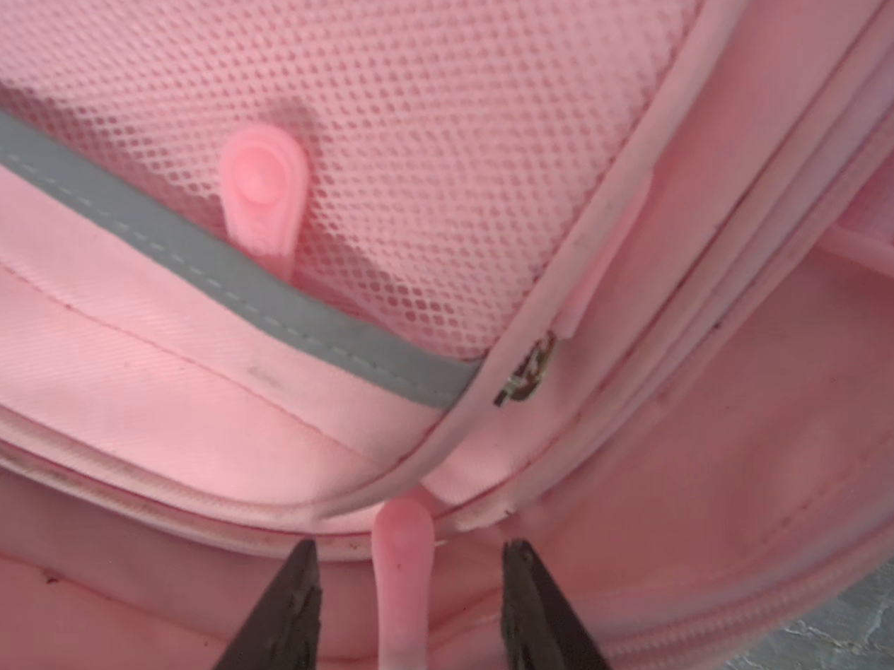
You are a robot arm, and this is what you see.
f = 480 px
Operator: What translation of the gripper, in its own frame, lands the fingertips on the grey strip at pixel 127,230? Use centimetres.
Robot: Left by 5 centimeters / up by 6 centimeters / forward by 1 centimeter
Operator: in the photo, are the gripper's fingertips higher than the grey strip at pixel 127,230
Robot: No
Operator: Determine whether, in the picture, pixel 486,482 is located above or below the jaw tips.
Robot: Above
